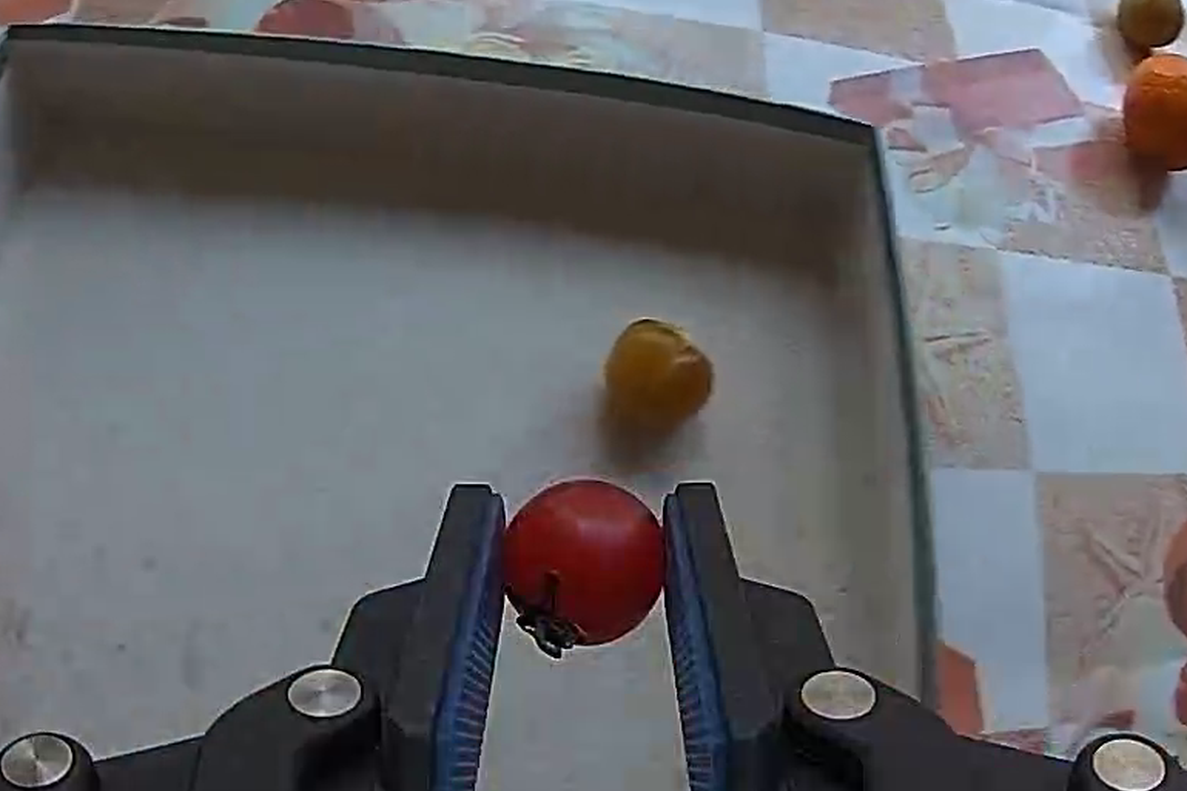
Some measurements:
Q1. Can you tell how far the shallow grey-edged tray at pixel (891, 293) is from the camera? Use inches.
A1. 7.6 in

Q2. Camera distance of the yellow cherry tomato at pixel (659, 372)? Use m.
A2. 0.190 m

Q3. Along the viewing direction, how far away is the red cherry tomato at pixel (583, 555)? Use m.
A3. 0.111 m

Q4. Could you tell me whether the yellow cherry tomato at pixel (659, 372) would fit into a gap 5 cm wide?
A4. yes

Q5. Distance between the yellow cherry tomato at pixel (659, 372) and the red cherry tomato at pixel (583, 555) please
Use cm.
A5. 8.1 cm

